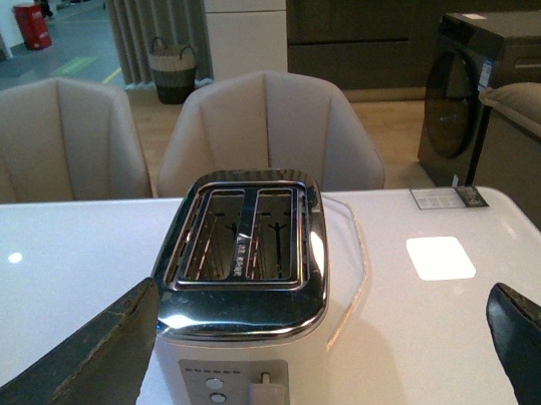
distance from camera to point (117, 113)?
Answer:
92.7 cm or so.
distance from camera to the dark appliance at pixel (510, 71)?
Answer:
154.2 cm or so.
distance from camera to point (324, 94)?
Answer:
90.1 cm or so.
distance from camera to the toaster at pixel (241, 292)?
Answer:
31.2 cm or so.
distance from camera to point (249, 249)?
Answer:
36.3 cm or so.
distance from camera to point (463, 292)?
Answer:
55.4 cm or so.
